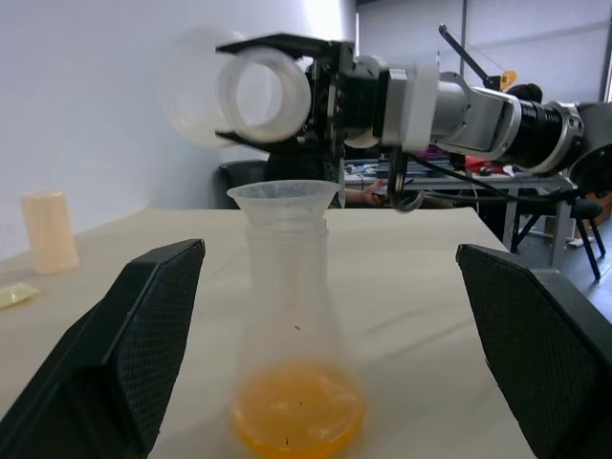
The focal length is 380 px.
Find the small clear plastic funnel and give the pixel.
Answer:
(284, 196)

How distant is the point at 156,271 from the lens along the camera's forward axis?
72mm

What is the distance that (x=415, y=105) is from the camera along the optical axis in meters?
0.254

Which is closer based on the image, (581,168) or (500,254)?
(500,254)

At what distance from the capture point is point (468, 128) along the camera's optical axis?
11.87 inches

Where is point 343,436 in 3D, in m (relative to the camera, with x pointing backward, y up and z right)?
(-0.215, -0.119, 0.022)

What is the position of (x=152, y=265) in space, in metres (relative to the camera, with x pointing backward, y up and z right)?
(-0.074, -0.007, -0.030)

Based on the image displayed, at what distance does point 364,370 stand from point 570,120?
27.3 centimetres

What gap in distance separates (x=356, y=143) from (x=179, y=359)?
0.750 feet

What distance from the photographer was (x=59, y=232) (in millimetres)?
524

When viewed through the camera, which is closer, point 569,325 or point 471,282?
point 569,325

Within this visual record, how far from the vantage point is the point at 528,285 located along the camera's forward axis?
0.072 m

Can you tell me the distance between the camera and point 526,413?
0.071 metres

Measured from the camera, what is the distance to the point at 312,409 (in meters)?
0.236

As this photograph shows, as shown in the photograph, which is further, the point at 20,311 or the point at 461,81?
the point at 20,311

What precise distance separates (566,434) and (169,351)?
0.239 feet

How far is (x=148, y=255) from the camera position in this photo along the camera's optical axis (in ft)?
0.270

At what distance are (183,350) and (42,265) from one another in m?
0.561
